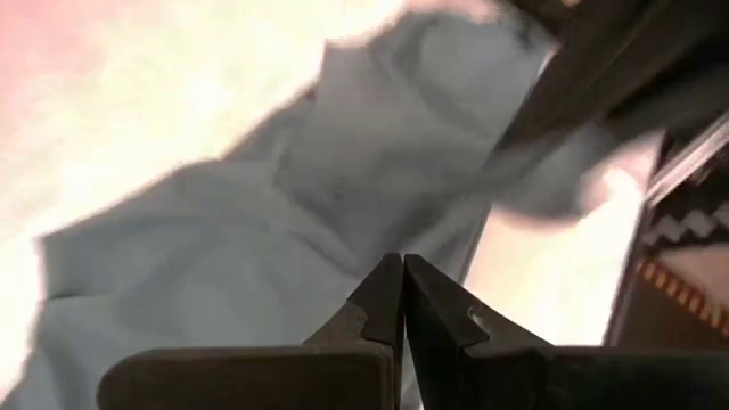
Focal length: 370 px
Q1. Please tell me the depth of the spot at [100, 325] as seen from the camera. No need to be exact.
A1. 24cm.

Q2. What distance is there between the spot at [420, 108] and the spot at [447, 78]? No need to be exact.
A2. 6cm.

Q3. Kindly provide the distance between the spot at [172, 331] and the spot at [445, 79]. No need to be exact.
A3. 35cm.

